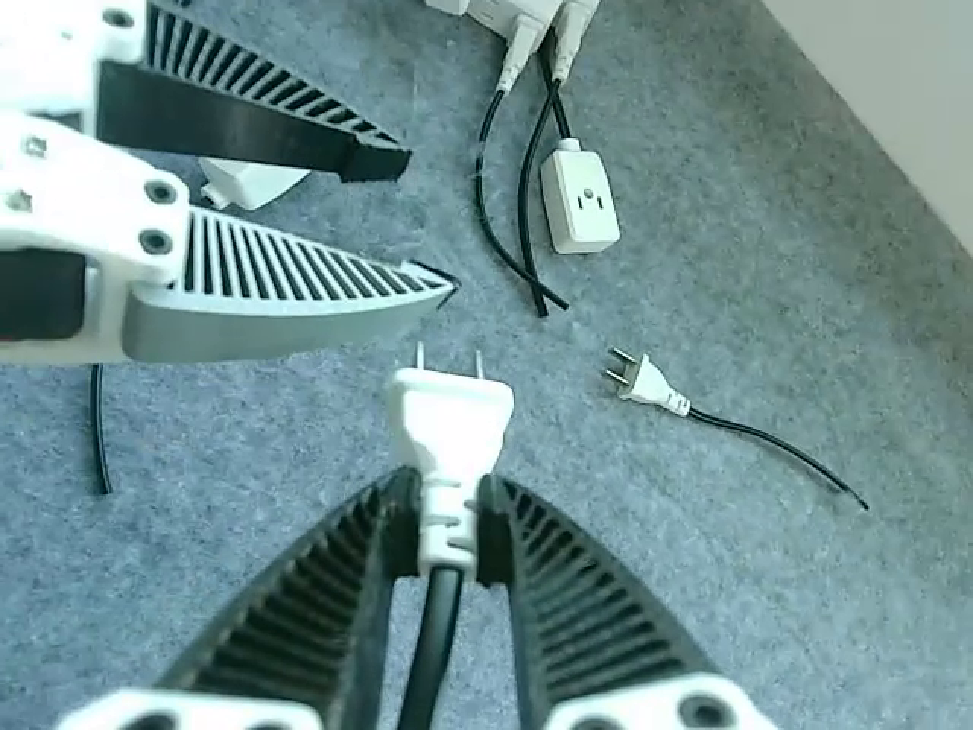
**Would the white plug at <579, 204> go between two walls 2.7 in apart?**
Yes.

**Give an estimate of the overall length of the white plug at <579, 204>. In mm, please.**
Somewhere around 55 mm.

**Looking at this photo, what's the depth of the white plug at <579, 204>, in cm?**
32.5 cm or so.

